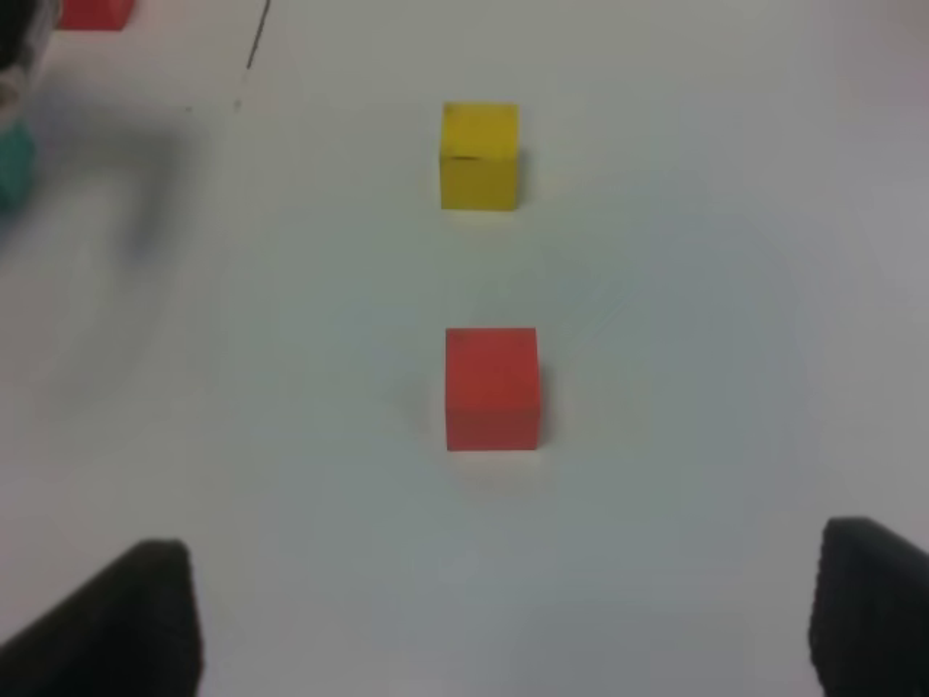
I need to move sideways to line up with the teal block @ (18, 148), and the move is 227 mm to the left.
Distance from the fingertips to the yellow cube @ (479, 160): 352 mm.
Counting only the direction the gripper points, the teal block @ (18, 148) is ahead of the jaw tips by 381 mm.
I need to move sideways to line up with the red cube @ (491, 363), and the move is 15 mm to the right.
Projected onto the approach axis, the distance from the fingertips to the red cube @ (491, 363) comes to 243 mm.
